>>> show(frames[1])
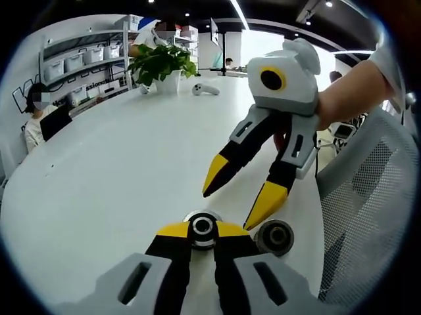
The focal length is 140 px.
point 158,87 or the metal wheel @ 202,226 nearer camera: the metal wheel @ 202,226
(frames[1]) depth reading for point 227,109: 43.3 centimetres
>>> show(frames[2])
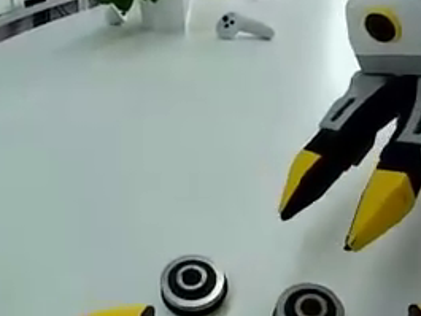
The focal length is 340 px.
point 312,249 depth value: 23.9 centimetres
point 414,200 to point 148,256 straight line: 18.7 centimetres
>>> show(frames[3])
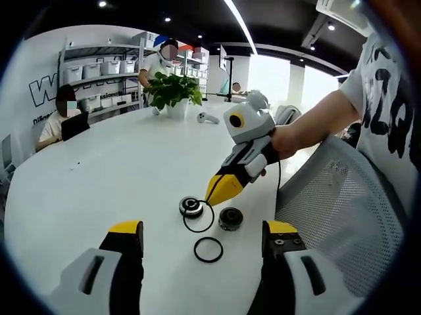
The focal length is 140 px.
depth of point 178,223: 22.0 centimetres
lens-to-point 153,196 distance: 26.9 centimetres
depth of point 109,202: 23.2 centimetres
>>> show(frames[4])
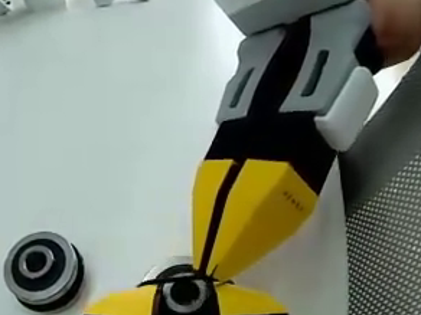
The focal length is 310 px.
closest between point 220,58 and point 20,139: point 20,139
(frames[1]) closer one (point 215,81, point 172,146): point 172,146
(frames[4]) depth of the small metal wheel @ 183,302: 12.1 centimetres
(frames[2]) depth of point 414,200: 15.7 centimetres
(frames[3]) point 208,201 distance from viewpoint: 17.7 centimetres
